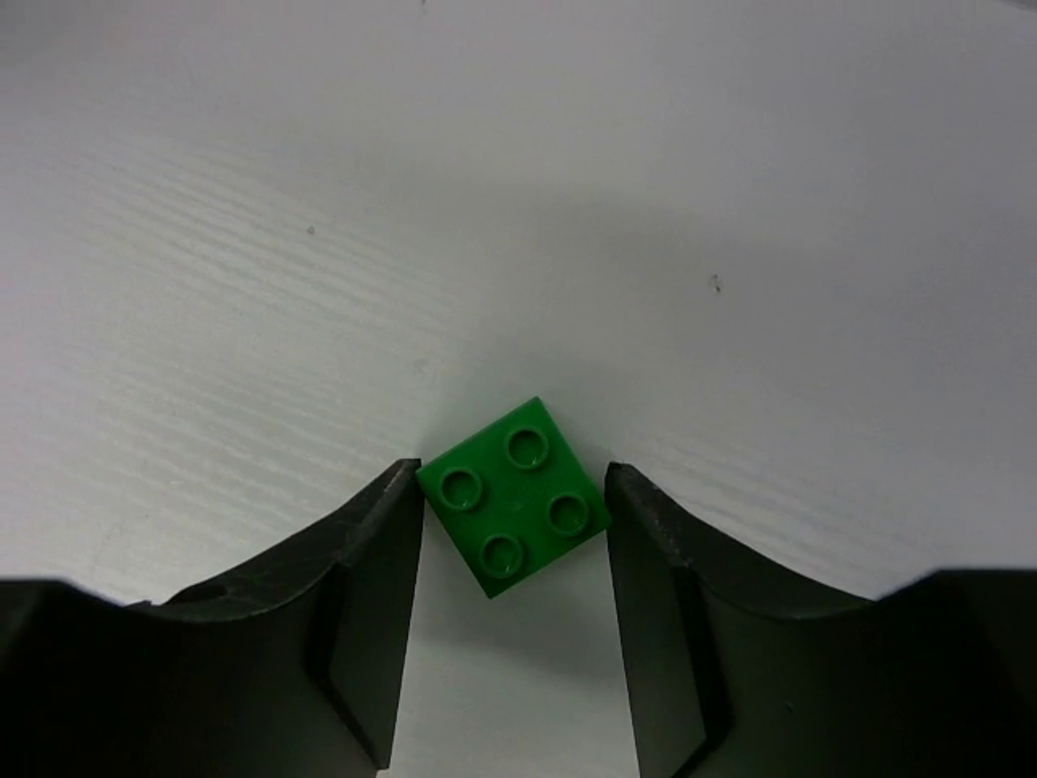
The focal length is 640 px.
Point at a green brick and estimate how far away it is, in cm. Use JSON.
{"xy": [512, 496], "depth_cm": 13.8}
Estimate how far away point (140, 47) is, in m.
0.16
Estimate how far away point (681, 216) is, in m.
0.15
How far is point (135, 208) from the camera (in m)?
0.15
